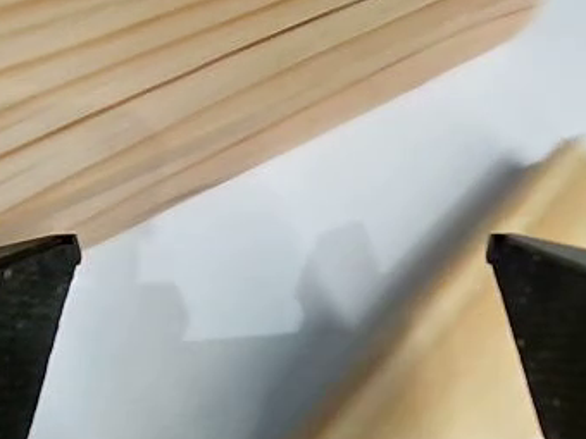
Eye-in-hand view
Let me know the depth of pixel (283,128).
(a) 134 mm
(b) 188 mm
a
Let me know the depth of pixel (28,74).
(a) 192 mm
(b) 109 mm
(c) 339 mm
b
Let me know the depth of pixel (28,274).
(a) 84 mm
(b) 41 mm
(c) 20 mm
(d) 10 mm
a
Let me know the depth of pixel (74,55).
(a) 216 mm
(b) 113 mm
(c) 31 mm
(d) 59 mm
b
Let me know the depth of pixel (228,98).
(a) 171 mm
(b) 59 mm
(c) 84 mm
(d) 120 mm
d
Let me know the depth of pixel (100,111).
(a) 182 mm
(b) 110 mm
b
